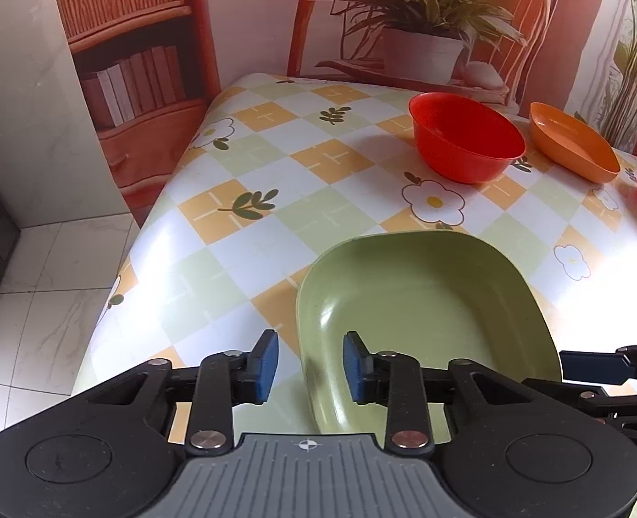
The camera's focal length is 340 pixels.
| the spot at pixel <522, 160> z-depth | 0.34 m |
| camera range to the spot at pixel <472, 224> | 0.26 m |
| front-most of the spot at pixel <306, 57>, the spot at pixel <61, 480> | The spot at pixel <61, 480> |
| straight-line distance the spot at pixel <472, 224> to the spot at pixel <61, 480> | 0.29 m |
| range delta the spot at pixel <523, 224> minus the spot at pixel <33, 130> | -0.40 m |
